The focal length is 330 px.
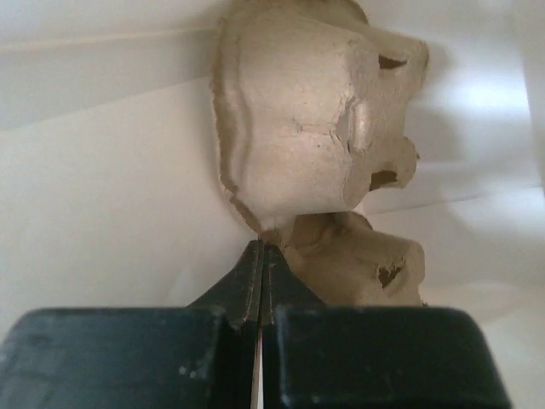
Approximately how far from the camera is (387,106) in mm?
130

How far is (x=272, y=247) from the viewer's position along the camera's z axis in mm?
124

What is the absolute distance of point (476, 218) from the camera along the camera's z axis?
223 mm

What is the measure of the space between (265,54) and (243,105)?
0.019m

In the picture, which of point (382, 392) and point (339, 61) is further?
point (339, 61)

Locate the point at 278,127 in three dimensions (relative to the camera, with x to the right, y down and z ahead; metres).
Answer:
(0.002, -0.028, 0.121)

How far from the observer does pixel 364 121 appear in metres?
0.117

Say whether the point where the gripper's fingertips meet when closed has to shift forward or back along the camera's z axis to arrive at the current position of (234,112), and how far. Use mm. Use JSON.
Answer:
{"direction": "back", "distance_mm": 23}

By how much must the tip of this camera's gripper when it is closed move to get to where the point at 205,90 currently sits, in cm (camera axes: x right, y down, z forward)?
(-3.1, -7.4, 1.5)

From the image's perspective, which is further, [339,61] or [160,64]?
[160,64]

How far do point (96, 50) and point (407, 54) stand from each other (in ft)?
0.426

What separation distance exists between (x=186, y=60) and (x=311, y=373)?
0.161 metres

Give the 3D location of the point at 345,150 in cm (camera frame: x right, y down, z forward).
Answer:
(2.5, -1.9, 11.6)

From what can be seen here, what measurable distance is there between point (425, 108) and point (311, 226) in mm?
124

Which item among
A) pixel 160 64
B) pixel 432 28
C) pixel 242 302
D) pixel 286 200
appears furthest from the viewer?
pixel 432 28

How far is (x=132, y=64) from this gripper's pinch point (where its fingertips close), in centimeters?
10.2

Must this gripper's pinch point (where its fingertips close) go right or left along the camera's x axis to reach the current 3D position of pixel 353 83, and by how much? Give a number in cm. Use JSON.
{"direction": "right", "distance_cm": 2.9}

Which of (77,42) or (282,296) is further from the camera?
(77,42)

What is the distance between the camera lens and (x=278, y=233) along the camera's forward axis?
0.143 metres

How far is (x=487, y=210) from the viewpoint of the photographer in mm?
219

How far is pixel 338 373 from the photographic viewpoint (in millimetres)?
30

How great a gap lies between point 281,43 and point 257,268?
0.077m

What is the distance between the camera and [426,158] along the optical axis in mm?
224

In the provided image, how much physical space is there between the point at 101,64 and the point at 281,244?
0.112 metres

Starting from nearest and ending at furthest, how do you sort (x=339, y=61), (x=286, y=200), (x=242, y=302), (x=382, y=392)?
(x=382, y=392) < (x=242, y=302) < (x=339, y=61) < (x=286, y=200)

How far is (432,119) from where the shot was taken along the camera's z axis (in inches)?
8.48

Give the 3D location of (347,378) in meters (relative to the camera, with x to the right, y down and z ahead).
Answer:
(0.007, 0.016, 0.030)
